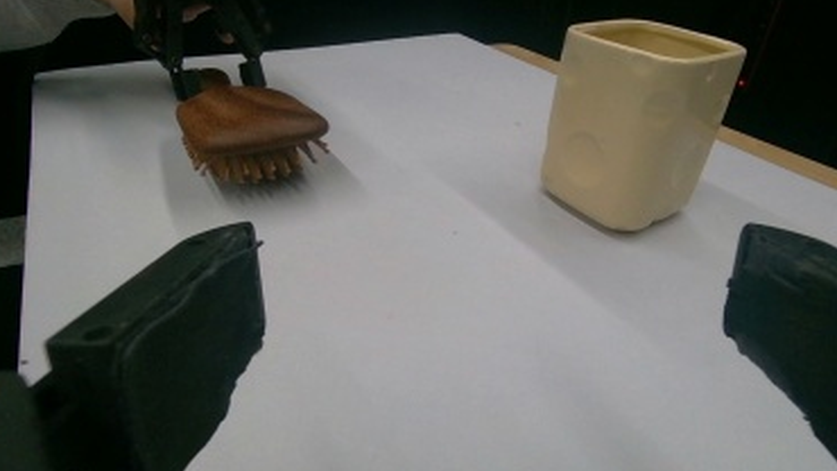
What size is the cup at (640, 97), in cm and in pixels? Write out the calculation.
True size ≈ 13.3 cm
Edges: (606, 225), (661, 24)
Apparent size = sqrt((661 - 606)^2 + (225 - 24)^2) = 208 px
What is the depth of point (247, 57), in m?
0.399
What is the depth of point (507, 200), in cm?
33.2
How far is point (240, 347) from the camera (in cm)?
8.0
